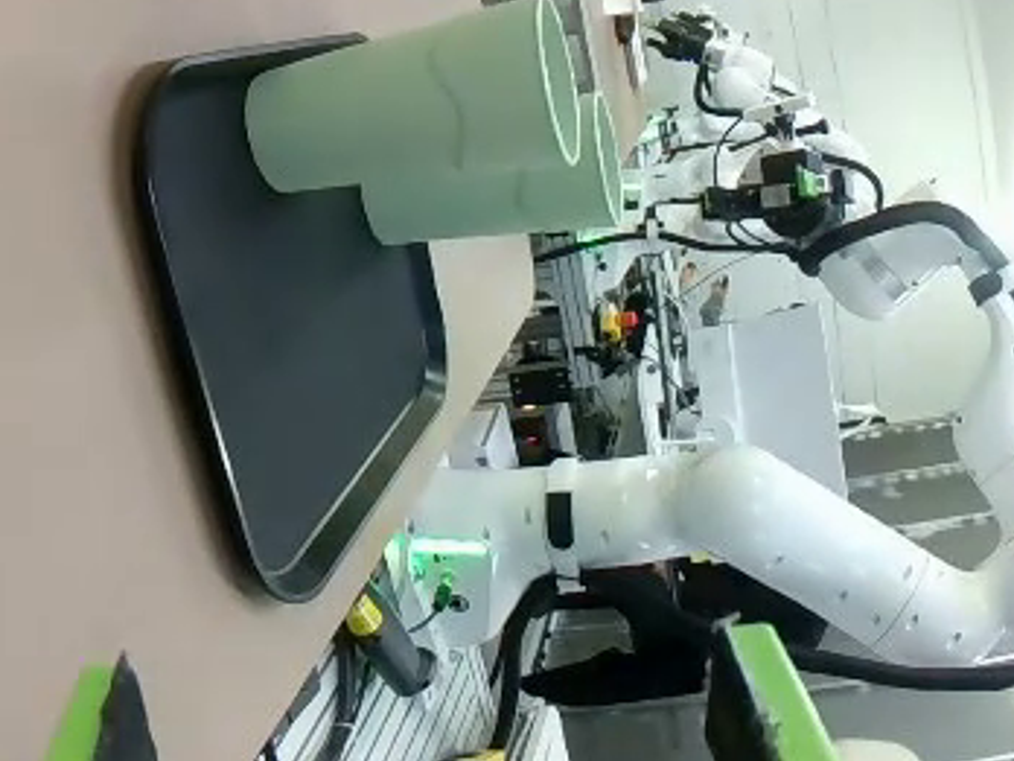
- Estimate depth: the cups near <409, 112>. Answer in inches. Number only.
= 19.5
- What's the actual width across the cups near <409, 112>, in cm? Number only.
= 6.6
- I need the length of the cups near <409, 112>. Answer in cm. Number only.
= 16.7
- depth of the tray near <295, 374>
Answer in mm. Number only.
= 550
